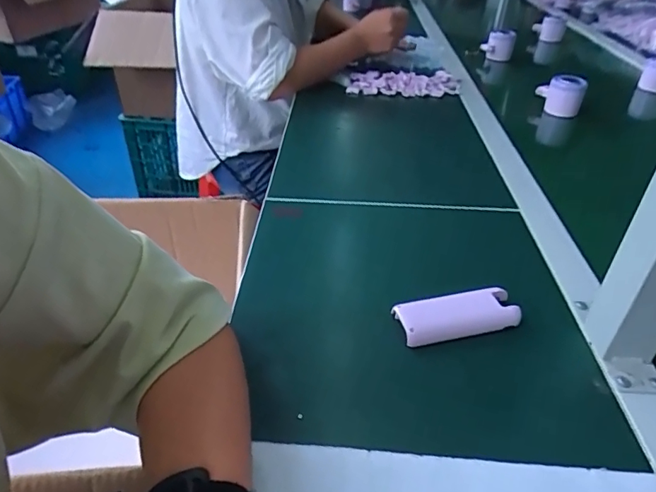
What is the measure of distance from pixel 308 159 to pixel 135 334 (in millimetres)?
919

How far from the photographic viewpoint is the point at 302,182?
47.93 inches

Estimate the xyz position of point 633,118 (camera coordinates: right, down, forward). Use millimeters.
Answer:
(653, -273, 1050)

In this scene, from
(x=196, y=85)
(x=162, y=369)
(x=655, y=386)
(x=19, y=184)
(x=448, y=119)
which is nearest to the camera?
(x=19, y=184)

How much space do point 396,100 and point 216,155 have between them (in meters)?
0.420

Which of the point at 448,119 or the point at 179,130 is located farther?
the point at 179,130

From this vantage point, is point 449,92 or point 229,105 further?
point 229,105

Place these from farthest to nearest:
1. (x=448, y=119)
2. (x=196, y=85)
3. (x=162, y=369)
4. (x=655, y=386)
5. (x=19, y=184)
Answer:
(x=196, y=85)
(x=448, y=119)
(x=655, y=386)
(x=162, y=369)
(x=19, y=184)

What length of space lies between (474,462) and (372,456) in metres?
0.064

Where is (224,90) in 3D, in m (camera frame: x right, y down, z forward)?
(-0.213, -0.321, 1.010)

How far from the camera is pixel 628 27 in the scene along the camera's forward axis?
1229mm

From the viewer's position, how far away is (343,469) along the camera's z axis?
30.9 cm

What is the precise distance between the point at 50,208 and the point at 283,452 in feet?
0.653

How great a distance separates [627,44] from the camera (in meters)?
1.189

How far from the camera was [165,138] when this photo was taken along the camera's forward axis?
176.2cm

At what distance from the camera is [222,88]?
100.7cm

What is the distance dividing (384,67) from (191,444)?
34.93 inches

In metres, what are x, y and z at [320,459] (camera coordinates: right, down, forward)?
(-0.005, 0.136, 0.312)

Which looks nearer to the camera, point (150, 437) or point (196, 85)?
point (150, 437)

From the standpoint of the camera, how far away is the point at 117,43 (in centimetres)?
150.3

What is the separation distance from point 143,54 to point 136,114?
1.068ft

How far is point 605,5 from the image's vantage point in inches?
50.66

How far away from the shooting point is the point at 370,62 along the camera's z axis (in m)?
1.059
